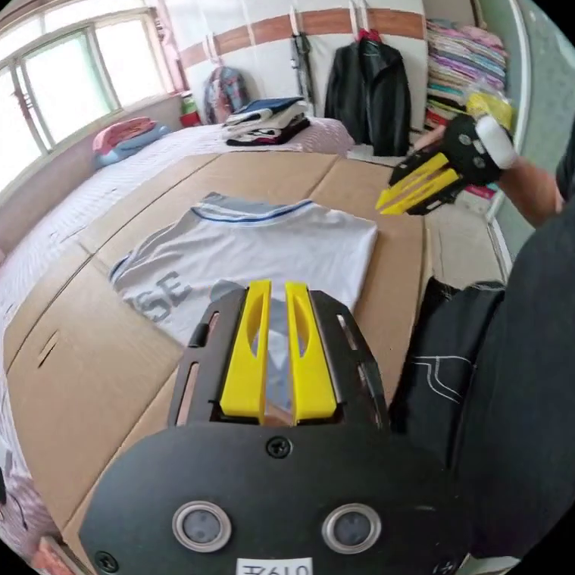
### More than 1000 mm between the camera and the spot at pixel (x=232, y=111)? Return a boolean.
True

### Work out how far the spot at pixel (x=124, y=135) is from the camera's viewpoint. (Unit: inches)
Approx. 59.3 in.

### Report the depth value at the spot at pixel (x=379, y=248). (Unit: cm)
Approx. 44.1 cm.

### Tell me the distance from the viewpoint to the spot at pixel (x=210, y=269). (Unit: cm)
Approx. 43.4 cm.

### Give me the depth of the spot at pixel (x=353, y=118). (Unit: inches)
Approx. 66.3 in.

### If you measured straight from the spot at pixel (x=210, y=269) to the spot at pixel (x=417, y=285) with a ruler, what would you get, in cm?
Approx. 42.4 cm.

